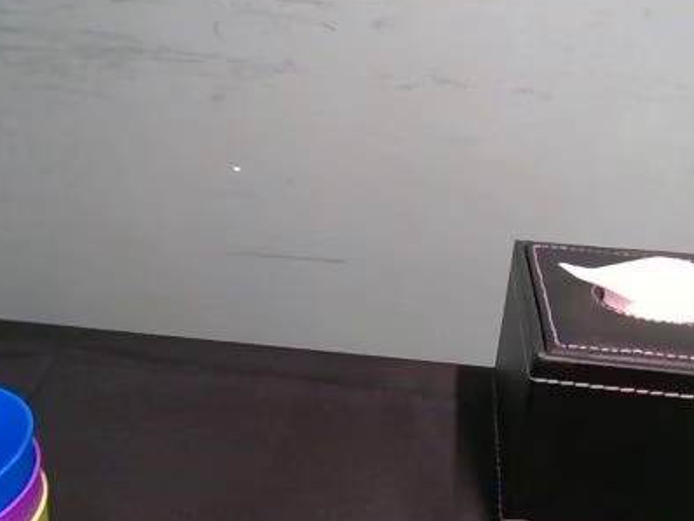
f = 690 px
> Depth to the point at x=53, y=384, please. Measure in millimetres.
around 393 mm
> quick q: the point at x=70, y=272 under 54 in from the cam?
yes
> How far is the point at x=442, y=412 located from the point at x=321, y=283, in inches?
around 13.4 in
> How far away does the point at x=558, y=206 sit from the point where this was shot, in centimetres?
around 64.6 cm
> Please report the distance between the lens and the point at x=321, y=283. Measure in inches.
around 27.9 in
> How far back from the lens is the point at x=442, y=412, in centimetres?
around 38.3 cm
